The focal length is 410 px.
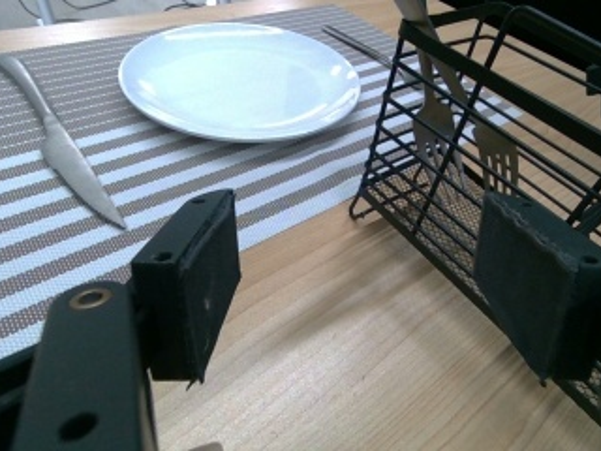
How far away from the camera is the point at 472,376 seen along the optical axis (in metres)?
0.200

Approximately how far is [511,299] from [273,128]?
10.07 inches

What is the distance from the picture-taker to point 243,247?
0.245 meters

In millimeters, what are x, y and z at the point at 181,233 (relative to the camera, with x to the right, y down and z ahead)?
(-23, 2, 81)

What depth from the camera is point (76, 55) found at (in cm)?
37.8

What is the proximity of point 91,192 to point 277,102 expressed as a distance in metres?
0.165

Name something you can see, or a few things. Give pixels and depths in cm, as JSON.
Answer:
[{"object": "plate", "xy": [239, 81], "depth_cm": 36.6}]

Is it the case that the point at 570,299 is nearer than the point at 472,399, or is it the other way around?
the point at 570,299

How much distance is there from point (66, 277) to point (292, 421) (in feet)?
0.458

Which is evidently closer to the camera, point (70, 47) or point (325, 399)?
point (325, 399)

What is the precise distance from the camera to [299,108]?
13.69 inches

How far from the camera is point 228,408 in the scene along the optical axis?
0.602ft

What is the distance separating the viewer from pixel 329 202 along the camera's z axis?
10.91 inches

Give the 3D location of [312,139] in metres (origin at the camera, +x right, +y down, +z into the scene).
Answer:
(0.010, -0.068, 0.323)

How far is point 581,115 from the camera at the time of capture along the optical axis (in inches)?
15.78

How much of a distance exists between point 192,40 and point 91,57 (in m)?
0.091

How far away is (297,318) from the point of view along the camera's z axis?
0.709 feet
